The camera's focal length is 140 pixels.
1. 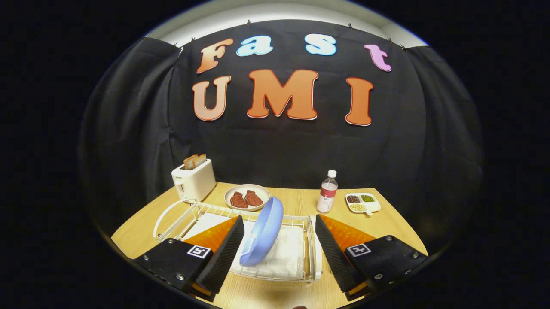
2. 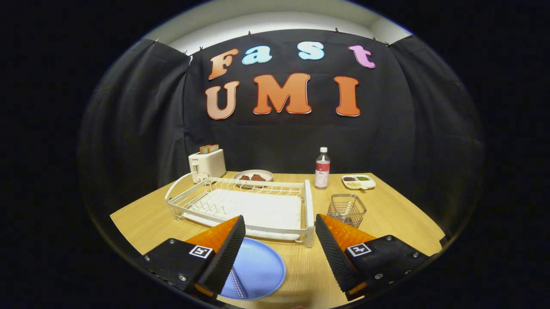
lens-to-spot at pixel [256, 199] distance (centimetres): 48
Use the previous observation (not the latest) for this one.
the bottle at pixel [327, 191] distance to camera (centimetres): 45
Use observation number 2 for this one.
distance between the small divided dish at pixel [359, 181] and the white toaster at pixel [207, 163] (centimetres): 70
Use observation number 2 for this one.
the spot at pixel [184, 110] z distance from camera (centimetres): 84
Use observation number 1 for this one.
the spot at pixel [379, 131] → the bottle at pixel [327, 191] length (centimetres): 51
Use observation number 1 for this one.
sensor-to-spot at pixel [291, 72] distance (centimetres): 58
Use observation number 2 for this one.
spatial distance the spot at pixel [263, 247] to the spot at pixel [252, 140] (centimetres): 74
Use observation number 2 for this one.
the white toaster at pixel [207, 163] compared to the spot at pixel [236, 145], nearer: white toaster at pixel [207, 163]
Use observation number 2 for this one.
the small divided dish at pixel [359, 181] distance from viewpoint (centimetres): 57
